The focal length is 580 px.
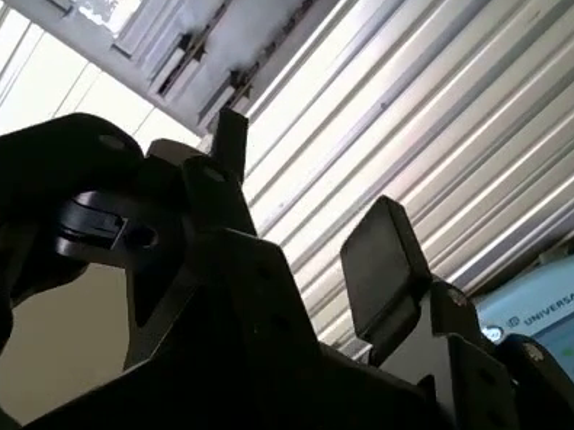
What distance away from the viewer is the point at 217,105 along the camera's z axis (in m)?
0.336

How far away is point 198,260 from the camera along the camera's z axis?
9.2 cm

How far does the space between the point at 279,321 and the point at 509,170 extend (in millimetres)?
357

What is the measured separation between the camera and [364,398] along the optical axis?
78 mm

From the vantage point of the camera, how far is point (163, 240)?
4.35 inches

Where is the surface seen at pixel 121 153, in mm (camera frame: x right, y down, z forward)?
(-31, -12, 106)

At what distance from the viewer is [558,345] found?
437mm

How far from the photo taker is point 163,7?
1.047 ft

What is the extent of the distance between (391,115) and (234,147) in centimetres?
25.6

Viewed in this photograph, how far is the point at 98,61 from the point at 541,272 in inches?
12.86

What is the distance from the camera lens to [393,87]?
0.366 meters

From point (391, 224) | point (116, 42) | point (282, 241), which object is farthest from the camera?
point (282, 241)

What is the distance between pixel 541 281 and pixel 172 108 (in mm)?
278

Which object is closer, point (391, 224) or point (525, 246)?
point (391, 224)

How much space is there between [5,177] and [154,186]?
0.097 feet

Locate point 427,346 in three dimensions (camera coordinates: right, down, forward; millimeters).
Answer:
(26, 24, 105)

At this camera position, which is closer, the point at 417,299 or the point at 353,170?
the point at 417,299

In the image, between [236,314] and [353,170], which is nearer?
[236,314]

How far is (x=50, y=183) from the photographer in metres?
0.092

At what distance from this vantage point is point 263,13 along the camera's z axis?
0.332 m

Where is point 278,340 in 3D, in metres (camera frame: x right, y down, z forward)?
(-0.001, 0.017, 0.077)

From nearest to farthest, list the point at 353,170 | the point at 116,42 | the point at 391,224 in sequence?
the point at 391,224 → the point at 116,42 → the point at 353,170

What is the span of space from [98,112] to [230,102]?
9.4 cm
